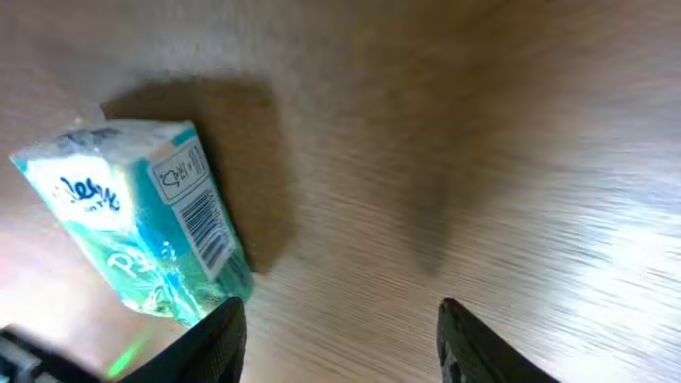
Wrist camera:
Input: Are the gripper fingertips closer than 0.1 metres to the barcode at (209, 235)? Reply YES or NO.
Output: YES
